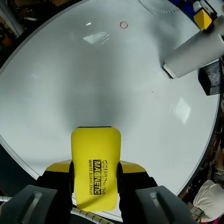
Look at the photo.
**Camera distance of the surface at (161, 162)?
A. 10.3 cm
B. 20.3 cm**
B. 20.3 cm

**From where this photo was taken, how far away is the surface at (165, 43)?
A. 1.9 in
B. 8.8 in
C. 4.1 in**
B. 8.8 in

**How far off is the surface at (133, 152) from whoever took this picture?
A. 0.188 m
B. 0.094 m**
A. 0.188 m

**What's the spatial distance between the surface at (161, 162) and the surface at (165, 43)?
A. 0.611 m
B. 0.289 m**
B. 0.289 m

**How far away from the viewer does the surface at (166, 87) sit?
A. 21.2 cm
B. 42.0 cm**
A. 21.2 cm

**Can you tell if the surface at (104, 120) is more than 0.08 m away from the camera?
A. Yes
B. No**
A. Yes

